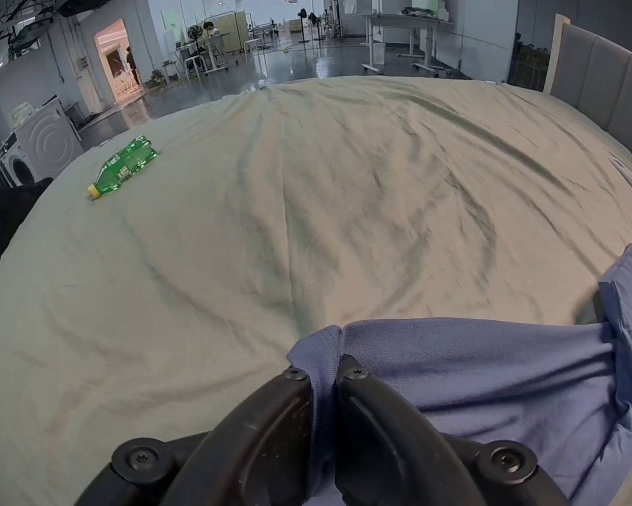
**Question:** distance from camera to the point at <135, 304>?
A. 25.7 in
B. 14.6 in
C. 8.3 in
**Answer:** C

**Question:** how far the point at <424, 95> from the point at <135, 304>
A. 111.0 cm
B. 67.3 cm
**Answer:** B

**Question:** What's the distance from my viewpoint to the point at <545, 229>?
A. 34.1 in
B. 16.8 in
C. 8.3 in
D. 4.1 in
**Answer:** C

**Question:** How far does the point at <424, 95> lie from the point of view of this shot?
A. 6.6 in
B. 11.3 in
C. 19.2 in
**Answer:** C

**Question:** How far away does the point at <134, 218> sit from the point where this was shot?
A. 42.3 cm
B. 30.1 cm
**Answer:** B

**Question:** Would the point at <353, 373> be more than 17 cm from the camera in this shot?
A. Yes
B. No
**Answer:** B

